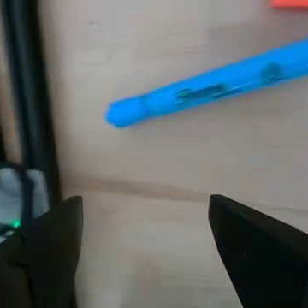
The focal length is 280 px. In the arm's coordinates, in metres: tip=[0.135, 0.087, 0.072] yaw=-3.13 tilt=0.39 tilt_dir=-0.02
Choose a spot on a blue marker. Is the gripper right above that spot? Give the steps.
Blue marker: at (218, 79)
Going straight down, the gripper lands at: (182, 145)
Offset right in the image ~ 0.020 m
Offset up in the image ~ 0.045 m
Image right, in the arm's axes = (cos(yaw), sin(yaw)) = (cos(-3.13), sin(-3.13)) = (-1.000, -0.012)
Image up, in the arm's axes = (-sin(yaw), cos(yaw)) = (0.012, -1.000)
Move = offset right * image right + offset up * image up = 0.020 * (-1.000, -0.012) + 0.045 * (0.012, -1.000) = (-0.019, -0.045) m
New position = tip + move = (0.135, 0.087) + (-0.019, -0.045) = (0.116, 0.042) m
Length of the move = sqrt((-0.019)**2 + (-0.045)**2) = 0.049 m
Lined up (within 0.02 m)? 0.049 >= 0.02, so no
